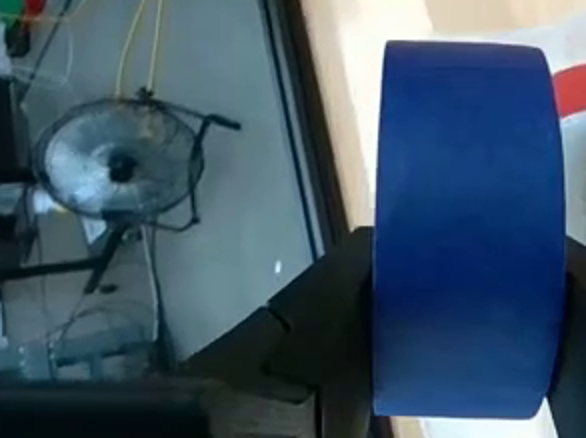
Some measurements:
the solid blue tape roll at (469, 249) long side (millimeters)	55
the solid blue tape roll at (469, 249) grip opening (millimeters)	24
